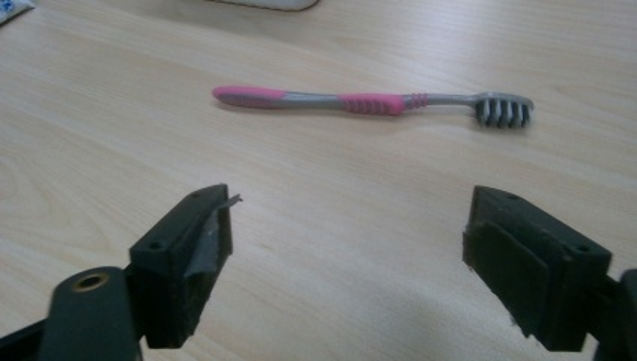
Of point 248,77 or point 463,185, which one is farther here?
point 248,77

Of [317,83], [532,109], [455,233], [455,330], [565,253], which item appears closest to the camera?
[565,253]

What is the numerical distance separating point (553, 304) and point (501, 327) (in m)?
0.071

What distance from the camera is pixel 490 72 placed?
8.09 inches

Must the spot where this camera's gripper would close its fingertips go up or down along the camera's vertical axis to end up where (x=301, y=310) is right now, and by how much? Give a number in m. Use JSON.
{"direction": "down", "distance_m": 0.048}

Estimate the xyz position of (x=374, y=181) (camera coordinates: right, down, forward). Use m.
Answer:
(0.029, 0.001, 0.168)

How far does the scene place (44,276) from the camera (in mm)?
154

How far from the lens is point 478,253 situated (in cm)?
9.0

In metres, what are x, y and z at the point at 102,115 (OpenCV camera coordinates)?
(-0.142, -0.043, 0.214)

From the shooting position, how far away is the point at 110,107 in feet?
0.712

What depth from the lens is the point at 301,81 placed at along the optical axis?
0.215 meters

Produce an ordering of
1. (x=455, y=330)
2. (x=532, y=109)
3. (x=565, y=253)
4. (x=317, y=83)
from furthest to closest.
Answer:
(x=317, y=83) > (x=532, y=109) > (x=455, y=330) > (x=565, y=253)

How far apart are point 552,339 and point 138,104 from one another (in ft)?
0.786

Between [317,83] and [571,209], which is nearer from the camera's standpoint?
[571,209]

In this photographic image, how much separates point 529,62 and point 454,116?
0.236 ft

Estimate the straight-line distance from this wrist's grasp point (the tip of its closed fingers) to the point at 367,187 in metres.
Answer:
0.056

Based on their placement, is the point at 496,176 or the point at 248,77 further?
the point at 248,77

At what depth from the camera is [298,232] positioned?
156 mm

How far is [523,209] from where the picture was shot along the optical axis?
0.078 metres

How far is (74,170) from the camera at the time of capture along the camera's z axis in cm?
18.9

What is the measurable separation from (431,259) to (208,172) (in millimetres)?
123

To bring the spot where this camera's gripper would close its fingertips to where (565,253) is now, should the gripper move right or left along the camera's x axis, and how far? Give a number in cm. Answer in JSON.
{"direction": "right", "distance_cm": 3.9}

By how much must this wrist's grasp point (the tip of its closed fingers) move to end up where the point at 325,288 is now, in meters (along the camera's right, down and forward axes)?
(-0.006, 0.040, 0.027)

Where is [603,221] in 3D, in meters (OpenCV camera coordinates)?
(0.128, 0.019, 0.145)

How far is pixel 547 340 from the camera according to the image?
0.068 meters

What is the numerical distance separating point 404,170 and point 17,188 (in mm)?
218

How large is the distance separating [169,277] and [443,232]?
12.2cm
